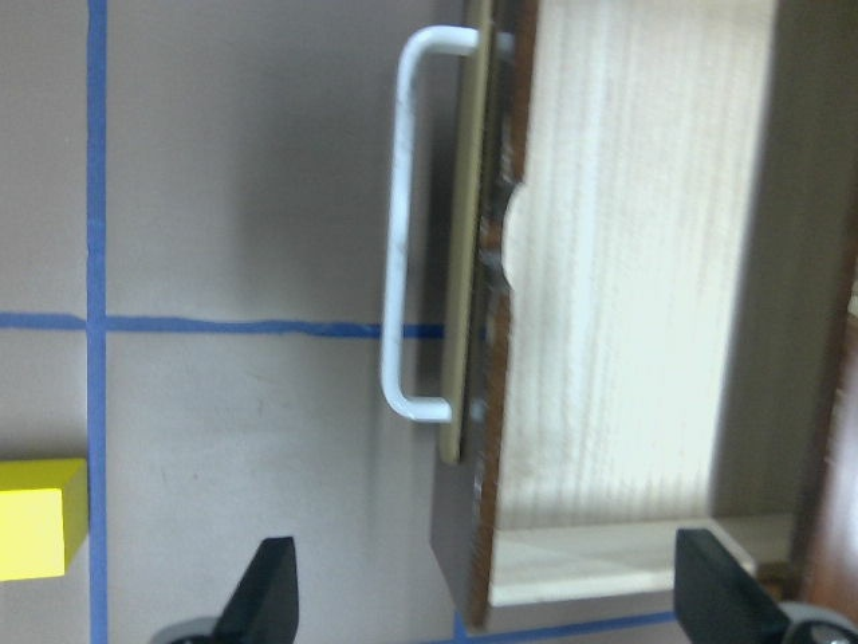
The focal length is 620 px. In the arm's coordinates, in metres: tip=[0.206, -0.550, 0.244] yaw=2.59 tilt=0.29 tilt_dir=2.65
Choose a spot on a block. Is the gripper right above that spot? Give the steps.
Block: pixel (43, 493)
Spot straight below the gripper: (342, 376)
Error right in the image ≈ -0.166 m
Error up in the image ≈ -0.043 m
Image right, in the arm's axes = (cos(yaw), sin(yaw)) = (cos(2.59), sin(2.59)) = (-0.852, 0.524)
Image up, in the arm's axes = (-sin(yaw), cos(yaw)) = (-0.524, -0.852)
Move = error right × image right + error up × image up = -0.166 × (-0.852, 0.524) + (-0.043) × (-0.524, -0.852) = (0.164, -0.050) m
Goal = tip + move = (0.206, -0.550) + (0.164, -0.050) = (0.370, -0.600) m
Length of the move = √(0.164² + (-0.050)²) = 0.171 m
Lined up (within 0.02 m)? 0.171 ≥ 0.02, so no
